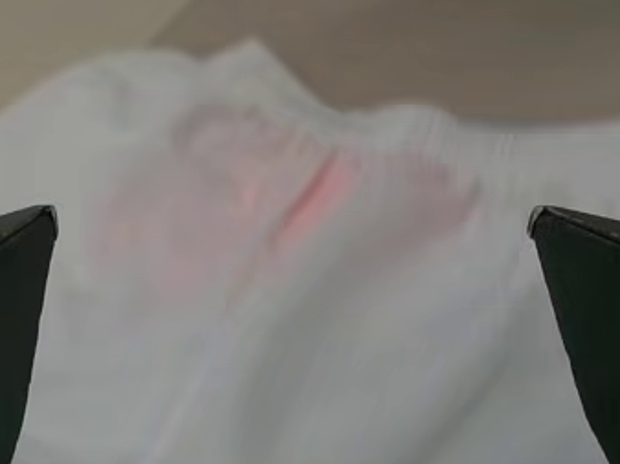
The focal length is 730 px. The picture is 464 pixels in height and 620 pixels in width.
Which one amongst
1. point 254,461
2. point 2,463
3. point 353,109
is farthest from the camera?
point 353,109

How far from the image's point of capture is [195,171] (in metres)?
0.285

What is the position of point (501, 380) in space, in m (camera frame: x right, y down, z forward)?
(0.054, 0.042, 0.216)

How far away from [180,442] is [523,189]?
0.470 ft

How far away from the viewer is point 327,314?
22.5cm

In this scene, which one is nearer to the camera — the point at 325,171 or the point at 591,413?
the point at 591,413

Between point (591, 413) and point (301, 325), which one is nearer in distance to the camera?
point (591, 413)

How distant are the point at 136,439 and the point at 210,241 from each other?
7.8 centimetres

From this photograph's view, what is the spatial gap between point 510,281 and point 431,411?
2.00 inches

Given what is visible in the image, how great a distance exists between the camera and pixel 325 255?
24.0 cm

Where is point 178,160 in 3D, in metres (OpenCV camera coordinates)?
(-0.053, -0.029, 0.290)

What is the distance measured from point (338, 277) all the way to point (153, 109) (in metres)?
0.126

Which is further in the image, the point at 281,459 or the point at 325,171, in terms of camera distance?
the point at 325,171

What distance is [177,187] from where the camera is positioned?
0.282m

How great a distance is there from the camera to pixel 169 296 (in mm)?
251

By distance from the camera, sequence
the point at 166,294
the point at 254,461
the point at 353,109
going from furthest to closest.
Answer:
the point at 353,109 > the point at 166,294 > the point at 254,461

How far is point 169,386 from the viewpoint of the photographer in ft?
0.732

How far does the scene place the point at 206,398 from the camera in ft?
0.680

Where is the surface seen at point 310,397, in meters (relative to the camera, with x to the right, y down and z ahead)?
(0.000, 0.046, 0.209)

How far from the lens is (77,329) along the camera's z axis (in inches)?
9.77

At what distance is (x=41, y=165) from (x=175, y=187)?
0.225ft

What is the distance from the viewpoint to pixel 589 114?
11.66 inches

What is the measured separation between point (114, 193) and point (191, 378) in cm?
10.0
